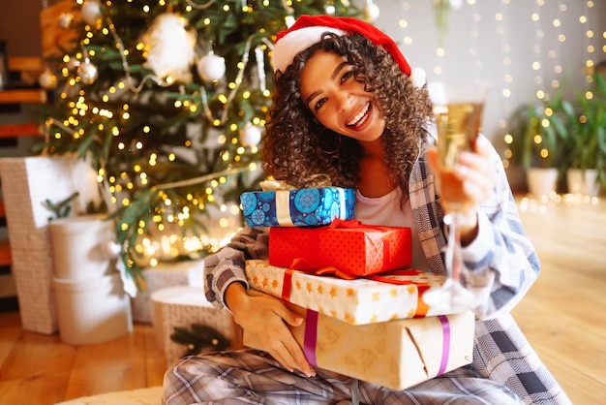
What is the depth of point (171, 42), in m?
1.926
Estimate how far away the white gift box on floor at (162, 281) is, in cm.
213.7
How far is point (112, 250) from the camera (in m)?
2.020
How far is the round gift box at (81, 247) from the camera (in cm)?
204.5
